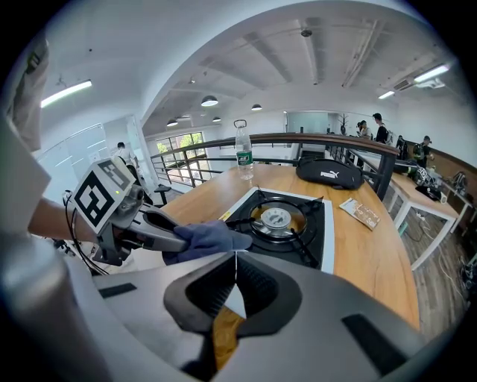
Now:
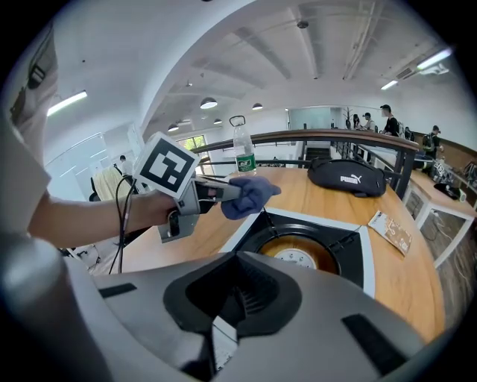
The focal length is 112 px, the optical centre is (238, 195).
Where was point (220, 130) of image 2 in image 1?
[218, 128]
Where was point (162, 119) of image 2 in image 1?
[161, 113]
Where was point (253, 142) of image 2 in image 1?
[252, 141]
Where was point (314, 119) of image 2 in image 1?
[311, 122]
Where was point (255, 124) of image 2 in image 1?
[253, 124]
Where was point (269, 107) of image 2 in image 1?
[268, 109]
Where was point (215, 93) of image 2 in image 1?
[217, 92]
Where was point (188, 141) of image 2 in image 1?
[186, 137]
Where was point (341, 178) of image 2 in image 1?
[321, 173]
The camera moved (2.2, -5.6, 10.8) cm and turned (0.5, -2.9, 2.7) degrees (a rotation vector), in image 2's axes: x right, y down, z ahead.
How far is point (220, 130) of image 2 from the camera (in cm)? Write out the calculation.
Match in image 1: (218, 128)
Lens distortion: too large to triangulate
Depth by eye ≈ 599.8 cm
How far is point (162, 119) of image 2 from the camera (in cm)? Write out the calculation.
Match in image 1: (161, 113)
Lens distortion: too large to triangulate
Depth by eye ≈ 376.1 cm
